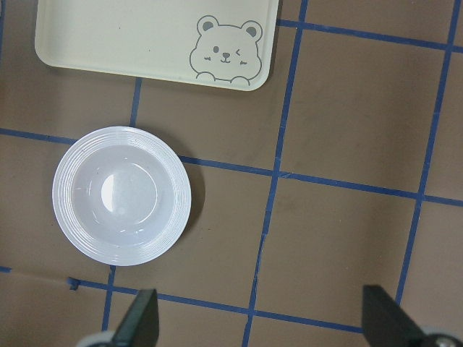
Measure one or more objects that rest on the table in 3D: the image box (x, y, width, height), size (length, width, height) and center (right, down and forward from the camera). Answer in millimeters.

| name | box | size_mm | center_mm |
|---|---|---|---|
| white plate | [52, 127, 139, 138] | [215, 213, 32] | [-173, 37, 547] |

